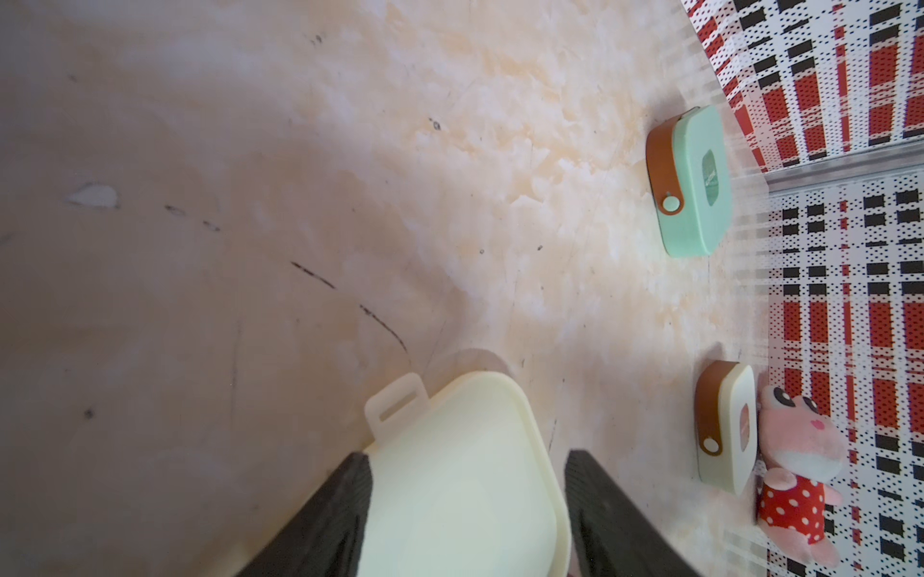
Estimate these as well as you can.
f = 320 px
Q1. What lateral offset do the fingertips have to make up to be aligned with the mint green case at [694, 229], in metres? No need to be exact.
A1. 0.18 metres right.

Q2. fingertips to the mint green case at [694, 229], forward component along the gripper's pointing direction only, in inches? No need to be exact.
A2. 7 inches.

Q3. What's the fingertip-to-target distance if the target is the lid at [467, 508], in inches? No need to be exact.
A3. 2 inches.

